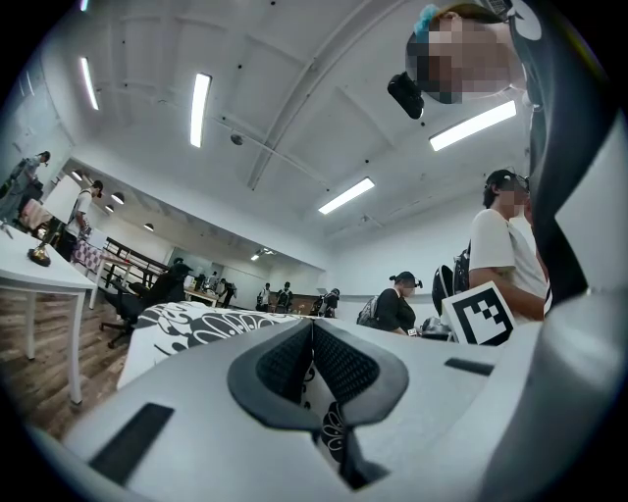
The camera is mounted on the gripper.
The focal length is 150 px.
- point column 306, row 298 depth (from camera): 4.58 metres
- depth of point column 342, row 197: 2.38 metres
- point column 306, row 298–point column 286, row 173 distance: 3.66 metres
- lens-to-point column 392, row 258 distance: 2.87 metres
